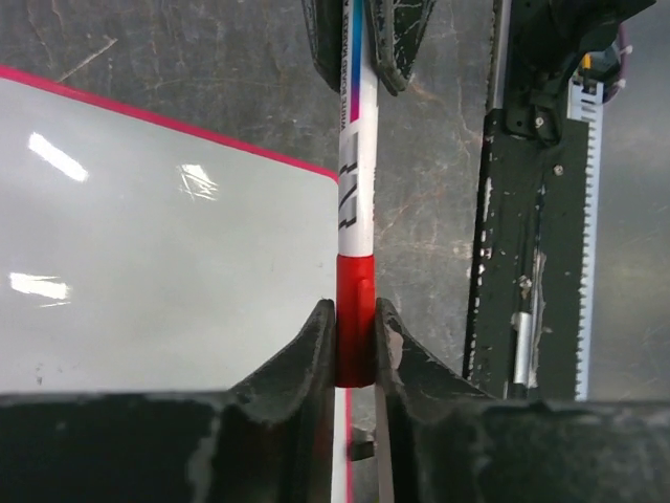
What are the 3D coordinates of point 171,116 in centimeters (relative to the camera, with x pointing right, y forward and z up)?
(-15.2, 43.0, 12.5)

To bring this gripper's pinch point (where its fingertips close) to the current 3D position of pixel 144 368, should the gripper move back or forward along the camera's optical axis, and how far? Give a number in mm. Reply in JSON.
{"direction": "forward", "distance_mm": 96}

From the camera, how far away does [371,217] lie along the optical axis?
0.123 meters

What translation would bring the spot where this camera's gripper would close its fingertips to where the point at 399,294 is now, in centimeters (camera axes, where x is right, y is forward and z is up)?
(5.6, 28.5, -2.3)

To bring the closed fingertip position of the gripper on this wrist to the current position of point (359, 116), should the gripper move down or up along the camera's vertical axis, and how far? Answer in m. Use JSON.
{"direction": "up", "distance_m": 0.054}

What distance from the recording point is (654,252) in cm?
47.2

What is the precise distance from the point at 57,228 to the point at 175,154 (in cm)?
8.4

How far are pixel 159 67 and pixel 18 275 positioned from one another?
0.287 meters

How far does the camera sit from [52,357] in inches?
8.56

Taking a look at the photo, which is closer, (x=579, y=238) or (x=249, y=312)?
(x=249, y=312)

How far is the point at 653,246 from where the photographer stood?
473 millimetres

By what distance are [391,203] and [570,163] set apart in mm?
205

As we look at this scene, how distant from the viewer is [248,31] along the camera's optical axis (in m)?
0.450

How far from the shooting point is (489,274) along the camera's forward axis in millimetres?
448

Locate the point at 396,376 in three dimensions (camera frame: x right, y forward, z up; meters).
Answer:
(0.011, 0.084, -0.023)

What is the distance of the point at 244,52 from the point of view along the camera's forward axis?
17.58 inches

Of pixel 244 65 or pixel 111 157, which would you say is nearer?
pixel 111 157

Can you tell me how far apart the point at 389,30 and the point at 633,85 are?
1.735 ft

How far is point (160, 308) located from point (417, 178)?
0.931 ft

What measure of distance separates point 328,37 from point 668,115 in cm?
55.4

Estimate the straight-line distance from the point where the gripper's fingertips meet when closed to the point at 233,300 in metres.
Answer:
0.163

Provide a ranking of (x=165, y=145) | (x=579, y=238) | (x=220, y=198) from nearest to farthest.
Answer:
(x=165, y=145)
(x=220, y=198)
(x=579, y=238)

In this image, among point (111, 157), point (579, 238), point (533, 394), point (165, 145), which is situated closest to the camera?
point (111, 157)

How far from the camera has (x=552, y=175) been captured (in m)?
0.467

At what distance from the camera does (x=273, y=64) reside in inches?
17.67

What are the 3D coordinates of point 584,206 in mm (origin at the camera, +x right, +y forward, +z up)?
(267, 467, 48)
